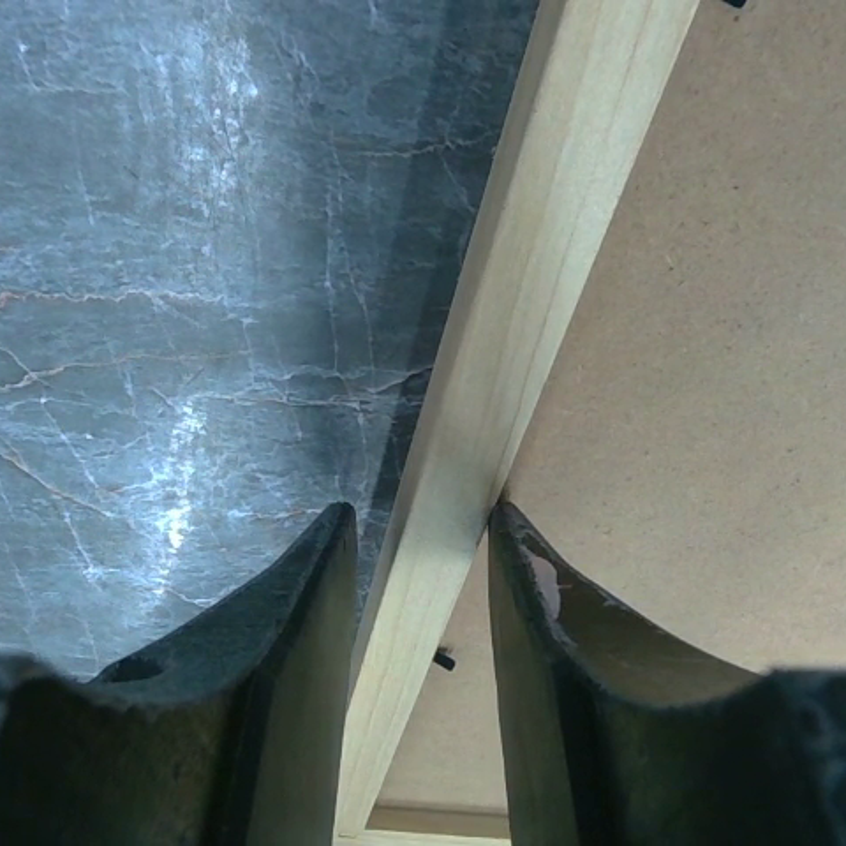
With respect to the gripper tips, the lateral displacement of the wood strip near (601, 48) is 0.9 inches to the right.
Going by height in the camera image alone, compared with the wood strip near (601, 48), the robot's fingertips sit lower.
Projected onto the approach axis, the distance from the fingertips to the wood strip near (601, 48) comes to 0.7 inches.
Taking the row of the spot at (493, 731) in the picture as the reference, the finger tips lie above it.
